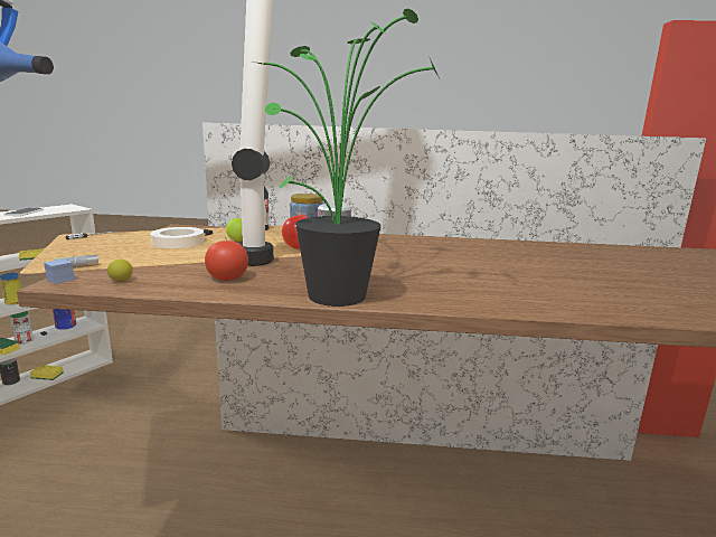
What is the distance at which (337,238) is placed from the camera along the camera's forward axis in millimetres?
696

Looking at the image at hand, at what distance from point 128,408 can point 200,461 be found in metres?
0.497

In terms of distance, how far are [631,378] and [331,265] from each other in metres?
1.403

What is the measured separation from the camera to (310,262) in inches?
28.77

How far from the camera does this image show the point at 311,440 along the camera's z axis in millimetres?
1787

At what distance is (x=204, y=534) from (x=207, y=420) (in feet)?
1.862

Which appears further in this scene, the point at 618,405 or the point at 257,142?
the point at 618,405

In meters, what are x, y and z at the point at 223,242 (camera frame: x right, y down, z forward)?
(-0.238, -0.046, 0.837)

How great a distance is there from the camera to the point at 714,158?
5.161ft

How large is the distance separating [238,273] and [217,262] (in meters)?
0.043

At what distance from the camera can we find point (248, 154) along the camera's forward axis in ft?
2.889

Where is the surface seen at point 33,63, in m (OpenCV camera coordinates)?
(-0.575, -0.363, 0.838)

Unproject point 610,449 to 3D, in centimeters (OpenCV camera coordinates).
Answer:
(91.8, 65.7, 172.3)

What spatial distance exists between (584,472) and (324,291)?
1424mm

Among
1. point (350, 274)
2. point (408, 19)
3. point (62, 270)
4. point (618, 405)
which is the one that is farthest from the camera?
point (618, 405)

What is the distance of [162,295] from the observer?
770 mm

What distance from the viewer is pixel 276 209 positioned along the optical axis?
5.134 ft

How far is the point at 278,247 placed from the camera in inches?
42.65

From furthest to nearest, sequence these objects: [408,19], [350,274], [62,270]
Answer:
[62,270]
[350,274]
[408,19]

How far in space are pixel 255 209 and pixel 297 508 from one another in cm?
101.7

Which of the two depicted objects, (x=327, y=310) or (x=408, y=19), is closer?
(x=408, y=19)

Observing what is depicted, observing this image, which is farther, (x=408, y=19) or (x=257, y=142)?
(x=257, y=142)

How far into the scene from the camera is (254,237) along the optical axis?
0.937m
